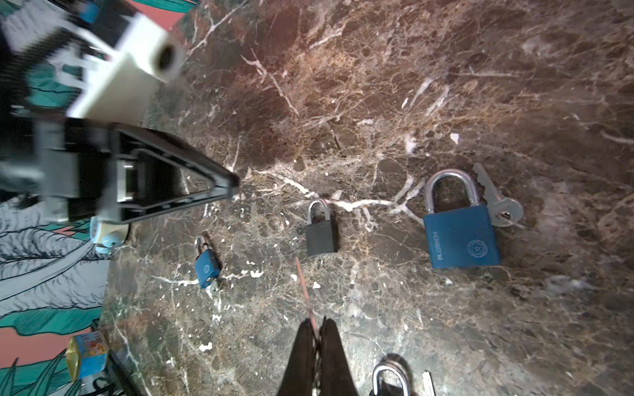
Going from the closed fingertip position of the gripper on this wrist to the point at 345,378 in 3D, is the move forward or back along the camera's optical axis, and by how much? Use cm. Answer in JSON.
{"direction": "back", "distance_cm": 2.9}

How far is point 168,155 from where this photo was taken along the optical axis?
6.46 inches

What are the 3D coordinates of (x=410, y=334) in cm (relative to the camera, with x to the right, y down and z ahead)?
(7.1, 8.9, 16.3)

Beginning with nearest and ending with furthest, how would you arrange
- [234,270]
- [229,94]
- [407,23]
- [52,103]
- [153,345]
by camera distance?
[407,23], [234,270], [229,94], [153,345], [52,103]

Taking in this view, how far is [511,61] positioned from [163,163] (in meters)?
0.268

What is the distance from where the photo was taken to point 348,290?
194 mm

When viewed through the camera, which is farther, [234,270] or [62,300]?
[62,300]

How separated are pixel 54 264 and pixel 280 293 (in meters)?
0.663

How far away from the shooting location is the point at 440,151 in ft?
0.546

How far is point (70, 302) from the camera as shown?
56.0 centimetres

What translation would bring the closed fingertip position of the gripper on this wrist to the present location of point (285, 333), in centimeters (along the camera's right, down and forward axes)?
(-2.8, 7.2, 13.3)

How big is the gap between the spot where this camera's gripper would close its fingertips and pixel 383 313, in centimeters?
10.3

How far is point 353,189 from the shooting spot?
0.204m

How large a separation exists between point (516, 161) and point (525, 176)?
1.0 centimetres

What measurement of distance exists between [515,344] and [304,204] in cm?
18.3

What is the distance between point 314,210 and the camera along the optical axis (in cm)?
22.6

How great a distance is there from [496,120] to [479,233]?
0.244ft

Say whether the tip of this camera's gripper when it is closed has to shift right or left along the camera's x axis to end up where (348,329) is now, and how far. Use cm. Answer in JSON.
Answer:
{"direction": "right", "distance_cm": 3.0}

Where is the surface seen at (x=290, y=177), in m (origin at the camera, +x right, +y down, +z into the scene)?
(-0.027, -0.030, 0.250)

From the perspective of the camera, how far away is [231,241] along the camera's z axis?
296mm

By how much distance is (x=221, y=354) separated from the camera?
11.05 inches

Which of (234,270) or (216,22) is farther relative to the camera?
(216,22)

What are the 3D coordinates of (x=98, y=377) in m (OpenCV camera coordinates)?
(-0.477, 0.354, 0.486)

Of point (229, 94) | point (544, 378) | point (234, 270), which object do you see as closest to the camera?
point (544, 378)

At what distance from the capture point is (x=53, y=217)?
137mm

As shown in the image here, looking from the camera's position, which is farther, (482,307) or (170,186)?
(170,186)

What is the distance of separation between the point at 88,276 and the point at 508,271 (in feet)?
2.809
